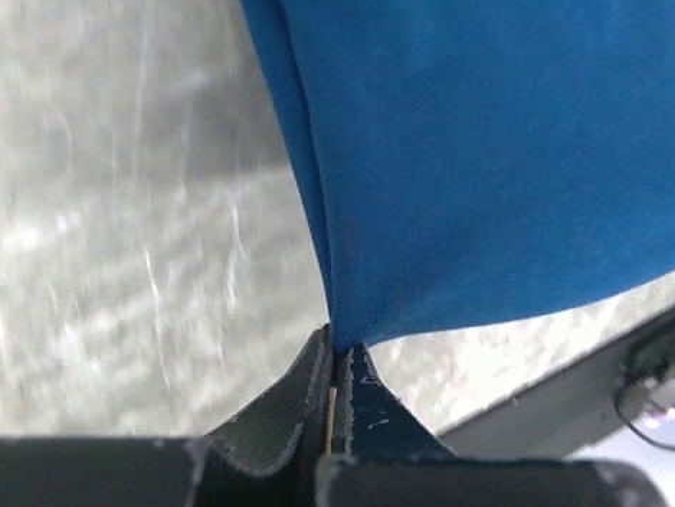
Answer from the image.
nearest pick (the surface at (x=582, y=62), the surface at (x=20, y=206)): the surface at (x=20, y=206)
nearest pick (the surface at (x=481, y=431), the surface at (x=514, y=137)): the surface at (x=514, y=137)
nearest pick (the surface at (x=120, y=22), the surface at (x=274, y=316)): the surface at (x=120, y=22)
distance the surface at (x=514, y=137) to the surface at (x=481, y=431): 23.4 cm
the surface at (x=596, y=58)–the surface at (x=582, y=62) distance: 0.7 cm
the surface at (x=596, y=58) camera range: 21.6 cm
